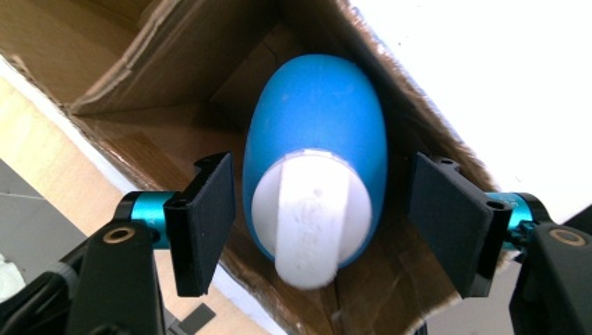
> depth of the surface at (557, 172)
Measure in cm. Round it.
26 cm.
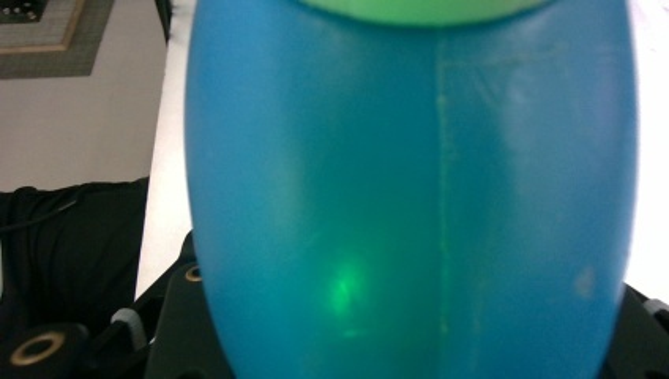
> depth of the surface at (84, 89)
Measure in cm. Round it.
101 cm.
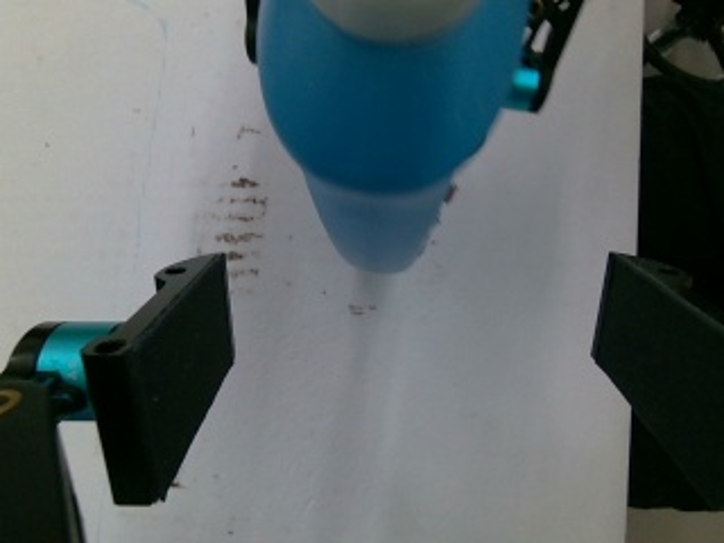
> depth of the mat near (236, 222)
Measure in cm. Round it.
30 cm.
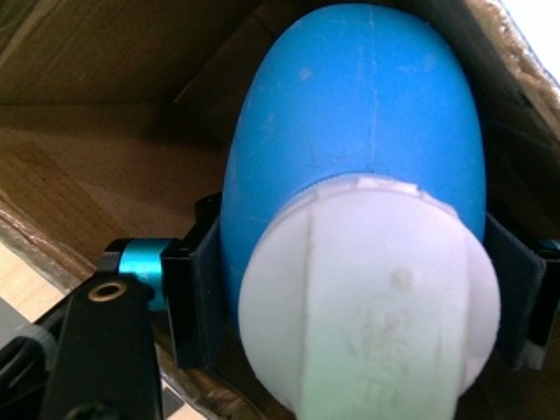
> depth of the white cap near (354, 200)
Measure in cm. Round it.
6 cm.
